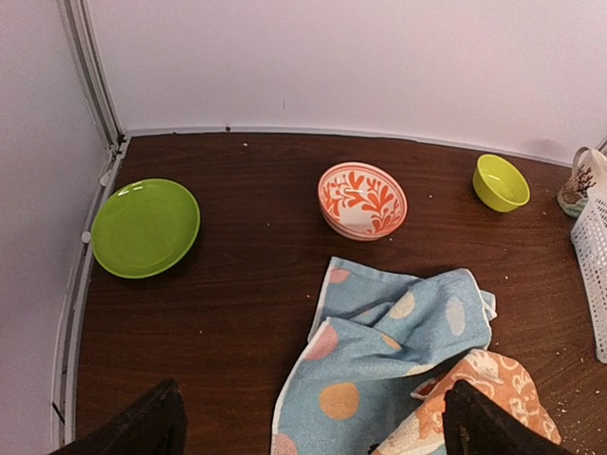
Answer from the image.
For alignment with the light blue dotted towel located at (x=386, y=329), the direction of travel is right.
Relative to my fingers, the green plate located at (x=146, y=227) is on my left.
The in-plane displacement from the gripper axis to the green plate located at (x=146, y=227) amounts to 221 millimetres to the left and 58 millimetres down.
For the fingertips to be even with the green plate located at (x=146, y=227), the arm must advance 288 millimetres.
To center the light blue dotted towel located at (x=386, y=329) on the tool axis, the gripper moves 79 millimetres to the right and 143 millimetres down.
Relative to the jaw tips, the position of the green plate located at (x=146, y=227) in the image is higher.
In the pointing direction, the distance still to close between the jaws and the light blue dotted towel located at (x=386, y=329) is 201 millimetres.
